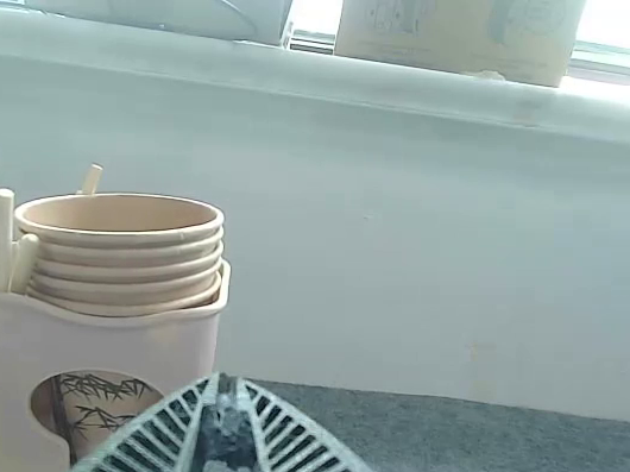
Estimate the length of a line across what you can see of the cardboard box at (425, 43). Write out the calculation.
True size ~ 17.6 cm
Opposite edges: (336, 43), (573, 43)
Size in pixels = 573 - 336 = 237 px
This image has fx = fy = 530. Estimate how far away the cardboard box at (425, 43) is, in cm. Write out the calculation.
Depth = focal length * true size / size in pixels = 530 * 17.6 / 237 = 39.4 cm
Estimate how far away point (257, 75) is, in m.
0.400
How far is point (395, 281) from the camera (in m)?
0.458
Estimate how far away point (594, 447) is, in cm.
43.9
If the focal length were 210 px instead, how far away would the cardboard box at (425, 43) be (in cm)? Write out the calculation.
Depth = focal length * true size / size in pixels = 210 * 17.6 / 237 = 15.6 cm
